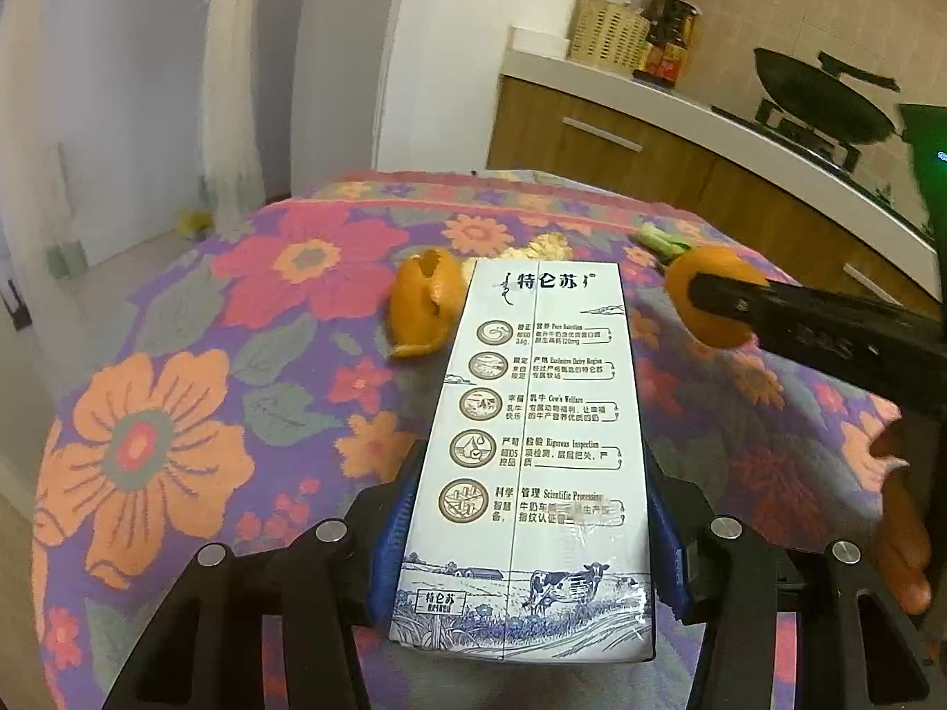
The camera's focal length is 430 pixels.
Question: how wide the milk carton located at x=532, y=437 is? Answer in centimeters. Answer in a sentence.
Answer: A grasp on the milk carton located at x=532, y=437 requires a jaw opening of about 5.3 centimeters.

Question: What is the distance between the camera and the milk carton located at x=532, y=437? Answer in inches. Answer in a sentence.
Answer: In camera coordinates, the milk carton located at x=532, y=437 has a depth of 4.1 inches.

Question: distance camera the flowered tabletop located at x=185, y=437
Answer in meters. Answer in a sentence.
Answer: The distance from the camera to the flowered tabletop located at x=185, y=437 is 0.129 meters.

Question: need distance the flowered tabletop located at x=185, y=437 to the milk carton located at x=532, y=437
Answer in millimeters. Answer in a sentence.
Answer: In the real scene, the flowered tabletop located at x=185, y=437 and the milk carton located at x=532, y=437 are separated by 146 millimeters, point to point.

